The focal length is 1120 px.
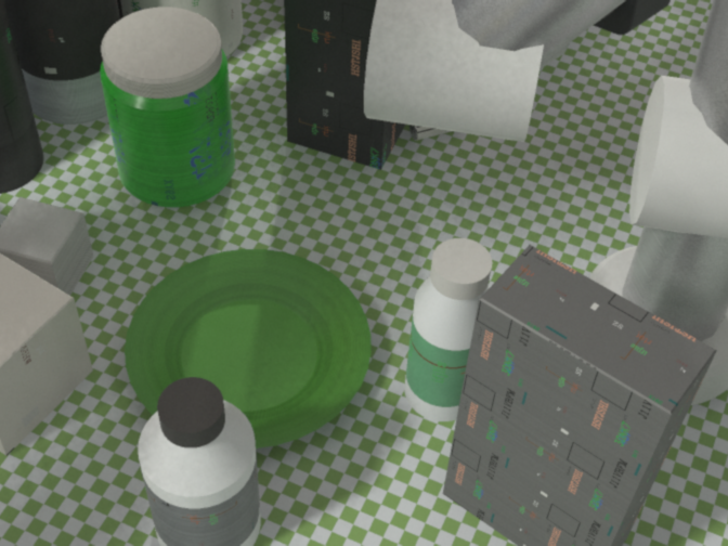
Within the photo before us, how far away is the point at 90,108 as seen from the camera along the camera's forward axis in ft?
2.55

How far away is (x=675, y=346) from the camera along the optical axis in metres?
0.47

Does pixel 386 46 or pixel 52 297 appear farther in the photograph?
pixel 52 297

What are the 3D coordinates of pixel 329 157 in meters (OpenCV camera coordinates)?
(-0.023, -0.079, 0.771)

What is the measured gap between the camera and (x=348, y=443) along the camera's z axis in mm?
628

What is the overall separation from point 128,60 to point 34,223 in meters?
0.11

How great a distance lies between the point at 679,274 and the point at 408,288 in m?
0.17

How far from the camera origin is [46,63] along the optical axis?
74.1 cm

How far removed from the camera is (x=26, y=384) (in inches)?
23.54

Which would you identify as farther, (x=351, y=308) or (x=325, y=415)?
(x=351, y=308)

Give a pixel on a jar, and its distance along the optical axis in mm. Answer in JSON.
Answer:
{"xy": [168, 106], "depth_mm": 664}

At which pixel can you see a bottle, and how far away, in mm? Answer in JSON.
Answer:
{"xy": [200, 468], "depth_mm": 512}

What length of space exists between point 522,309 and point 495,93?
121mm

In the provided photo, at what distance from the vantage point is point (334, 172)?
762 millimetres

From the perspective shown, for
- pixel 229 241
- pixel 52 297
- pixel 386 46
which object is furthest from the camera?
pixel 229 241

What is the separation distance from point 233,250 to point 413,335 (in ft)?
0.49

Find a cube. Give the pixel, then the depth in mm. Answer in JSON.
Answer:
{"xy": [46, 242], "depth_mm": 658}

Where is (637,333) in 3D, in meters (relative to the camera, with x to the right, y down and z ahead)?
(0.114, 0.025, 0.469)

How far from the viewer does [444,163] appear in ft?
2.53

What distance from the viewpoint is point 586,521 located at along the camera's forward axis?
534 mm
